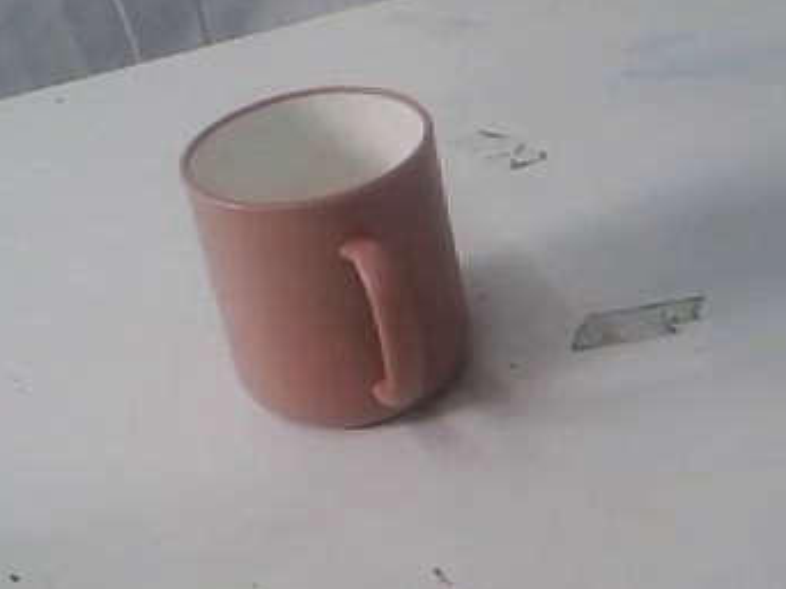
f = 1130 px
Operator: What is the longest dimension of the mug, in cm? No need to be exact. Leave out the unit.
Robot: 12
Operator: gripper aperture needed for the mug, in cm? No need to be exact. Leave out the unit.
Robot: 8
